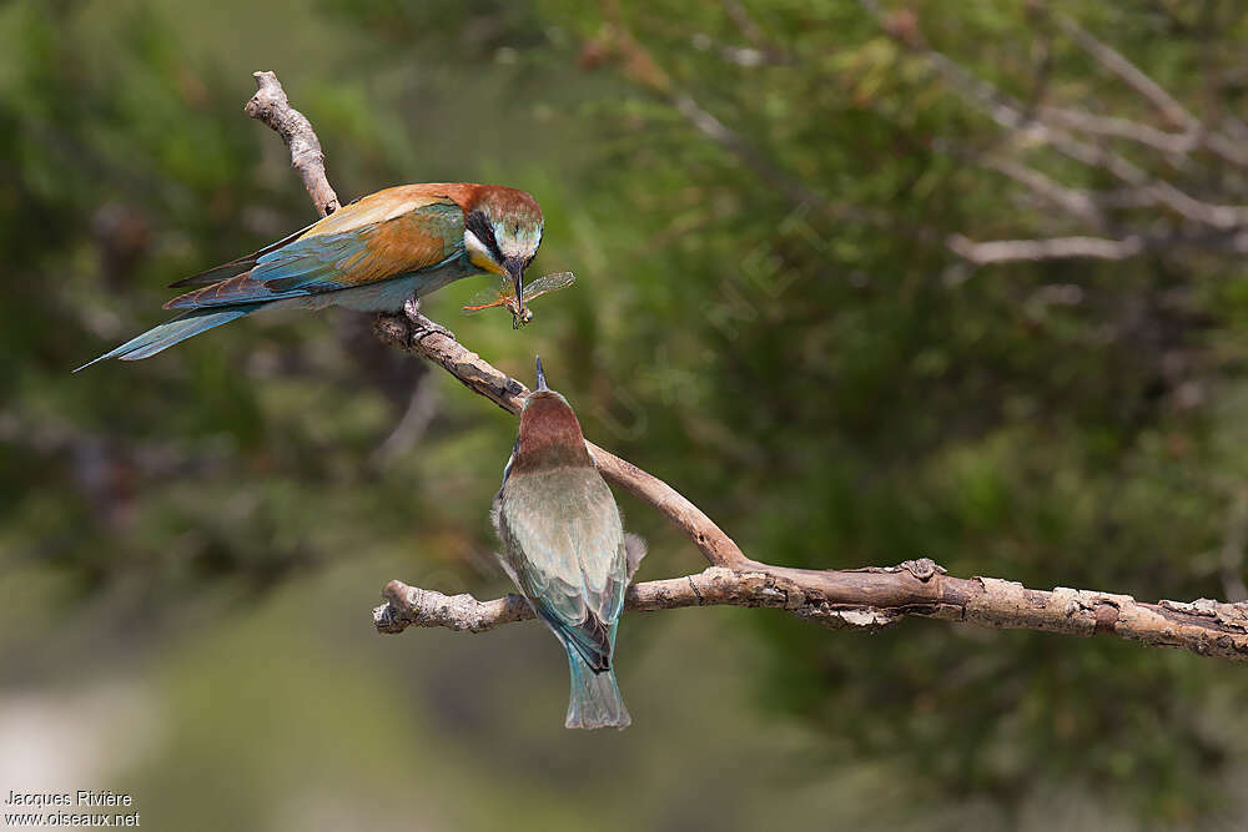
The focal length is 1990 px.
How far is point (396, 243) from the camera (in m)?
1.11
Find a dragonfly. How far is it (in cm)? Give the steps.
Location: (509, 296)
Edge pixels: (463, 312), (575, 278)
Size in pixels = √((575 - 463)² + (312 - 278)²) = 117 px
True size ≈ 5.8 cm
Depth = focal length · true size / size in pixels = 1990 · 5.8 / 117 = 98.6 cm
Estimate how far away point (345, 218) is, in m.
1.11
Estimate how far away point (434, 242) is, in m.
1.12
